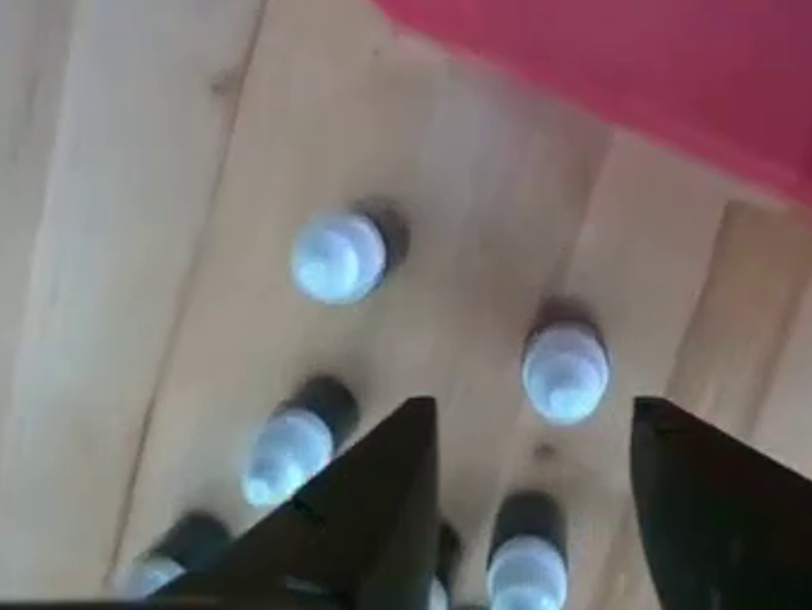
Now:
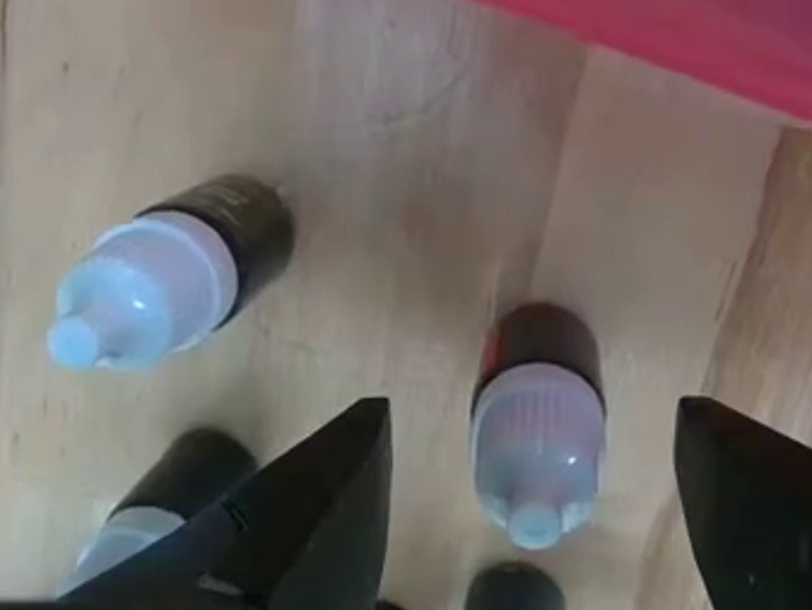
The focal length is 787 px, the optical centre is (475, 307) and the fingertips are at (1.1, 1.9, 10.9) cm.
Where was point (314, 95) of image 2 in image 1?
[434, 160]
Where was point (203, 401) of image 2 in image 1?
[326, 354]
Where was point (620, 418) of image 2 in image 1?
[614, 385]
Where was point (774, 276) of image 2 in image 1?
[721, 297]
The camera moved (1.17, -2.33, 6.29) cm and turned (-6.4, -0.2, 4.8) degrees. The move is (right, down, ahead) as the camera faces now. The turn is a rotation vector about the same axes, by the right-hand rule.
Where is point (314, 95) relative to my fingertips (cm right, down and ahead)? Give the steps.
In image 1: (434, 160)
Lens distortion: small
Corrected for the turn = (434, 160) rotated by (6.4, 0.2, -4.8) degrees = (419, 71)
Disparity in x = 419 − 314 = 105 px
Pixels from centre = 419 − 475 = -56 px
Depth = (focal length × move right − pixels from centre × move ahead) / disparity = (787 × 1.17 − (-56) × 6.29) / 105 = (920.79 − (-352.24)) / 105 = 1273.03 / 105 = 12.1 cm
Right of the camera = (x − centre x) × depth / focal length = (314 − 475) × 12.1 / 787 = -2.5 cm
Down from the camera = (y − centre y) × depth / focal length = (95 − 307) × 12.1 / 787 = -3.3 cm
Offset = (right, down, depth) − fingertips = (-2.5, -3.3, 12.1) − (1.1, 1.9, 10.9) = (-3.6, -5.2, 1.2) cm
Between the fingers? no
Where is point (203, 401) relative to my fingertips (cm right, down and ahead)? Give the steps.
In image 1: (326, 354)
Lens distortion: small
Corrected for the turn = (326, 354) rotated by (6.4, 0.2, -4.8) degrees = (330, 278)
Disparity in x = 330 − 203 = 127 px
Pixels from centre = 330 − 475 = -145 px
Depth = (focal length × move right − pixels from centre × move ahead) / disparity = (787 × 1.17 − (-145) × 6.29) / 127 = (920.79 − (-912.05)) / 127 = 1832.84 / 127 = 14.4 cm
Right of the camera = (x − centre x) × depth / focal length = (203 − 475) × 14.4 / 787 = -5.0 cm
Down from the camera = (y − centre y) × depth / focal length = (401 − 307) × 14.4 / 787 = 1.7 cm
Offset = (right, down, depth) − fingertips = (-5.0, 1.7, 14.4) − (1.1, 1.9, 10.9) = (-6.1, -0.2, 3.5) cm
Between the fingers? no
